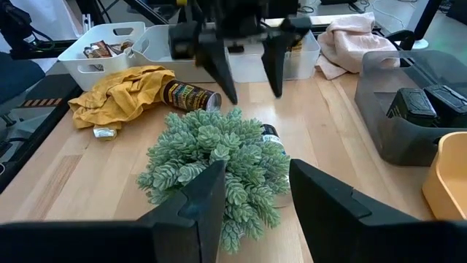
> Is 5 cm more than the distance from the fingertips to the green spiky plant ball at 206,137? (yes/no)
No
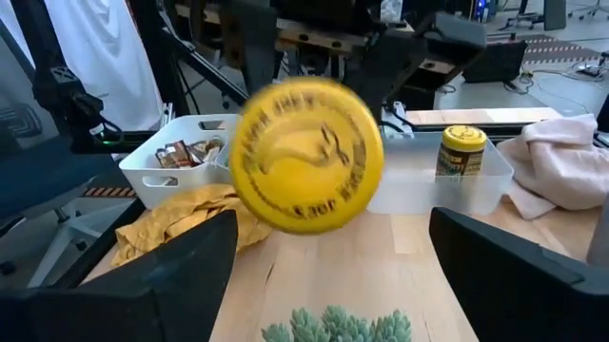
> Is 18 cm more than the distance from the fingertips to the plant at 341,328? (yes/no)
Yes
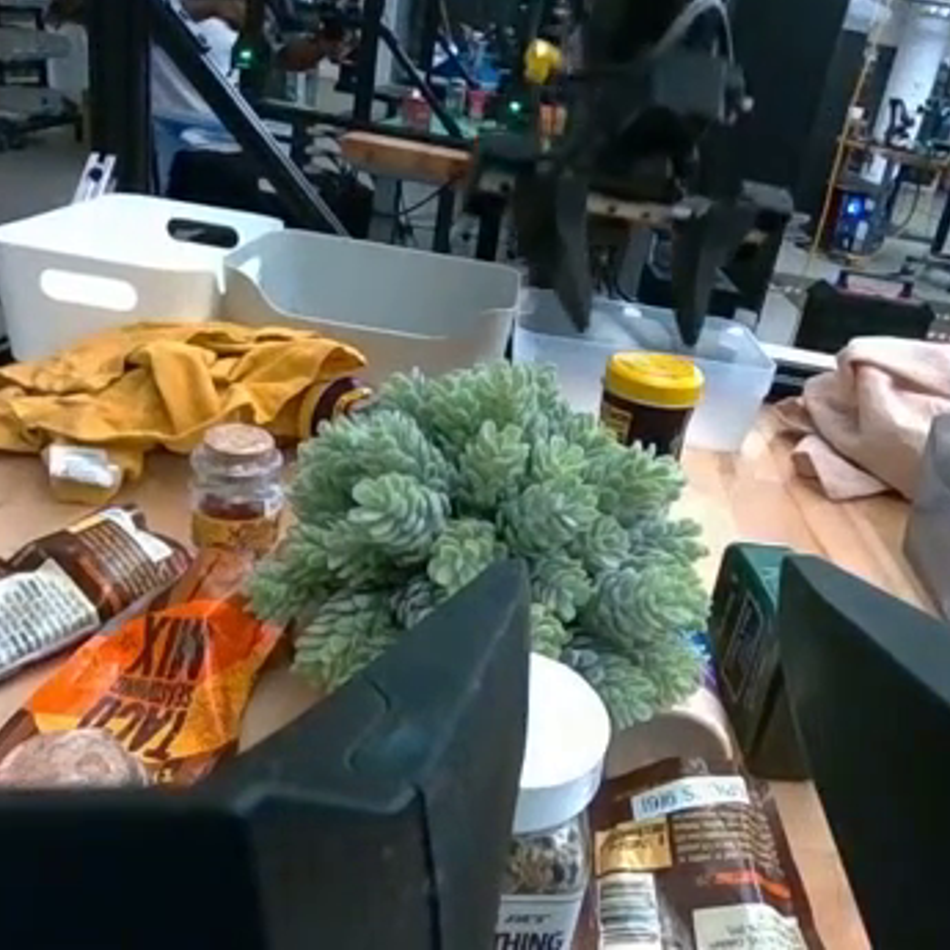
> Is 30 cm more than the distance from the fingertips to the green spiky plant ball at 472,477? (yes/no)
Yes
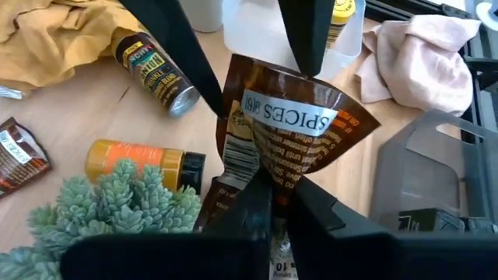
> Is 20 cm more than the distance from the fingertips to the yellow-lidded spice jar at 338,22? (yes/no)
No
